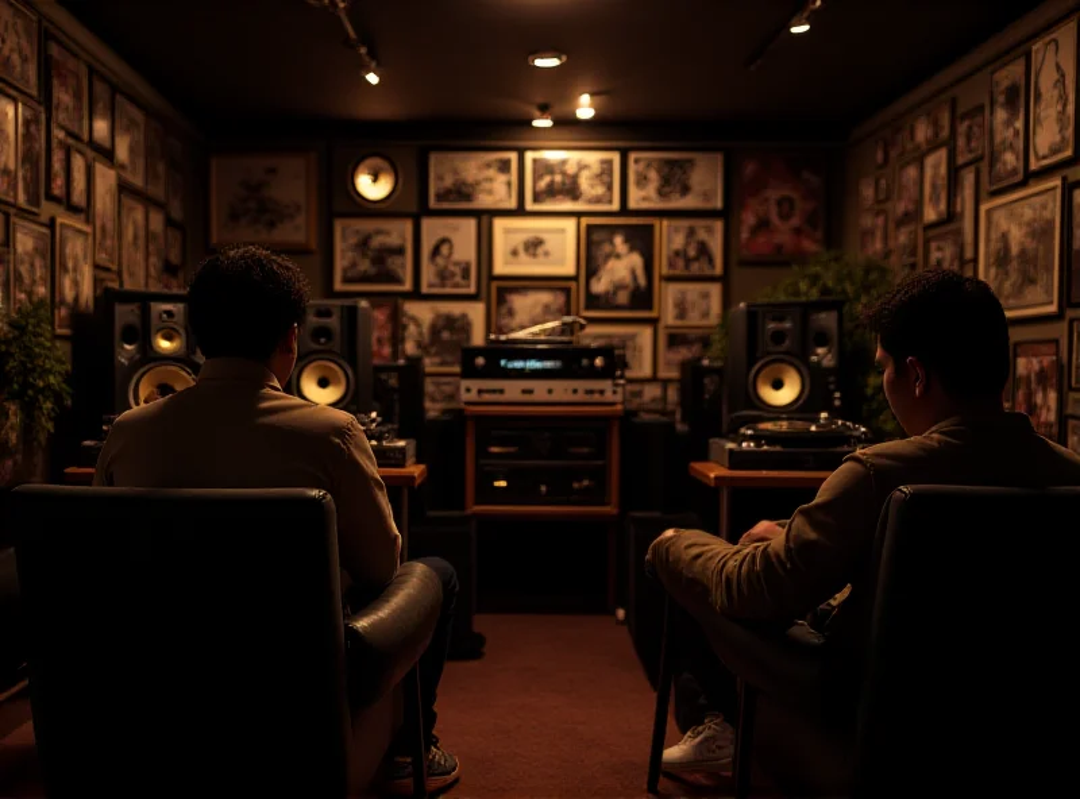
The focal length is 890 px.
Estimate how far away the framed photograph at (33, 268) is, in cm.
302.1
